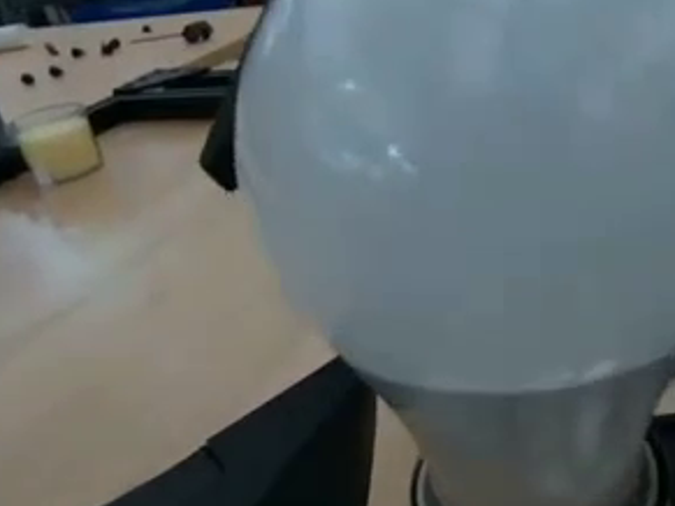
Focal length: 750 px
Prompt: camera to the spot at pixel <126, 400> distance pls
[m]
Response: About 0.313 m

Prompt: How much distance lies between the spot at pixel <453, 474> and the white pear-shaped lightbulb located at <509, 131>, point to point? [m]
Response: About 0.049 m

Prompt: Tell me how far into the scene the white pear-shaped lightbulb located at <509, 131> sits, measured from the camera. [m]
Response: About 0.061 m

Prompt: Compare the spot at pixel <530, 131> with the spot at pixel <205, 179>: which one is closer to the camera?
Response: The spot at pixel <530, 131>

Prompt: How much is the distance from the spot at pixel <26, 33> to the spot at pixel <247, 263>? [m]
Response: About 0.906 m

Prompt: what depth is the spot at pixel <177, 421> at
[m]
Response: About 0.293 m

Prompt: Less than 0.2 m from the camera: is that where the spot at pixel <453, 474> is? Reply YES or NO.
Response: YES

Prompt: Under 0.47 m from the camera, the spot at pixel <26, 33>? Reply YES or NO.
Response: NO

